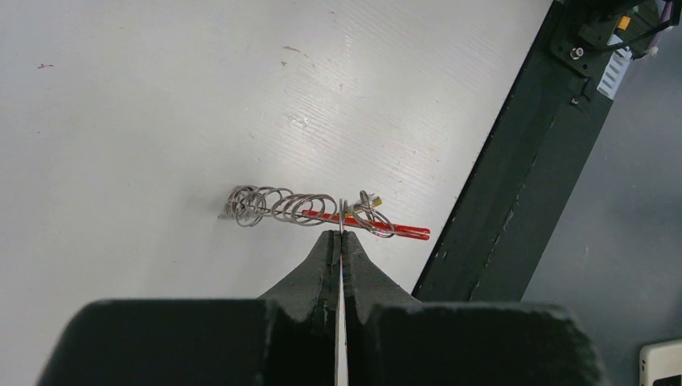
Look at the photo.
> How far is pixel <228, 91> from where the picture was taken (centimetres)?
33.6 cm
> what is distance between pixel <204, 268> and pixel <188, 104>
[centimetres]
15.9 cm
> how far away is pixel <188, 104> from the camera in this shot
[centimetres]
32.9 cm
